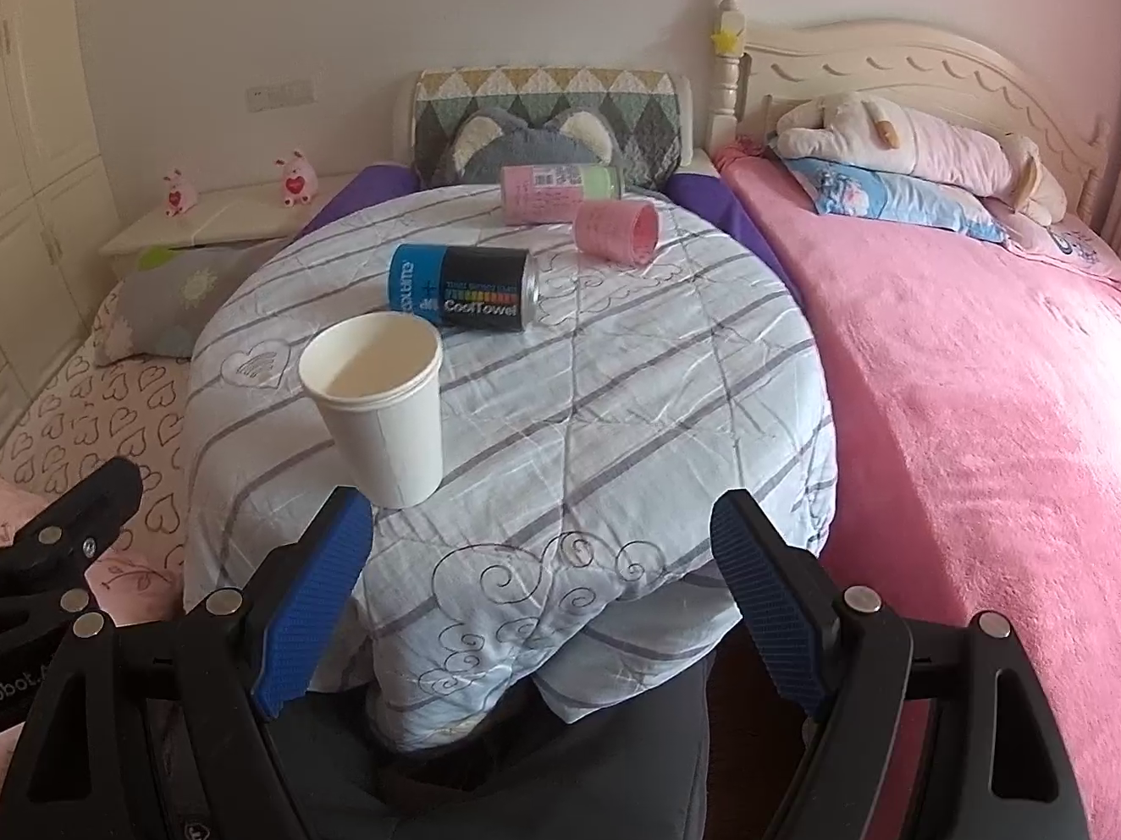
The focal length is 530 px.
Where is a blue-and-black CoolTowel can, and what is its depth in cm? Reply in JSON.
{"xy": [466, 287], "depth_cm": 38.9}
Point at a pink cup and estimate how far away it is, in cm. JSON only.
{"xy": [607, 229], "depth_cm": 48.0}
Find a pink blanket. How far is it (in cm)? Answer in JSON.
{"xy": [988, 348], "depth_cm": 62.9}
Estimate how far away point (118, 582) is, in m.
0.488
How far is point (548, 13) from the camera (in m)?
1.173
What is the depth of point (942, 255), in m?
0.882
